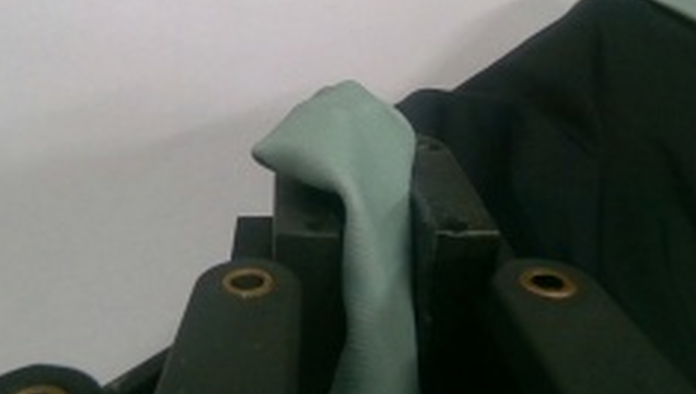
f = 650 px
Question: How far into the scene is the spot at 276,28, counting from the camera?
Answer: Estimated at 24.2 cm.

Question: Between the spot at 116,288 and the spot at 401,321, how far is it?
Answer: It comes to 10.5 cm.

Question: Using depth, how far is the spot at 410,164 from the spot at 276,28?
Answer: Just about 15.2 cm.

Question: Verify: the spot at 481,247 has smaller depth from the camera than the spot at 10,306.
Answer: yep

Question: Depth reading at the spot at 205,205?
Answer: Looks like 19.2 cm.

Question: At what distance from the camera does the spot at 116,288 appear?
Answer: Maybe 16.8 cm.

Question: Estimate the distance that separates the spot at 10,306 and the spot at 205,205.
Answer: ~6.1 cm

Question: I'd like the distance from the camera to the spot at 401,321.
Answer: 8.9 cm or so.

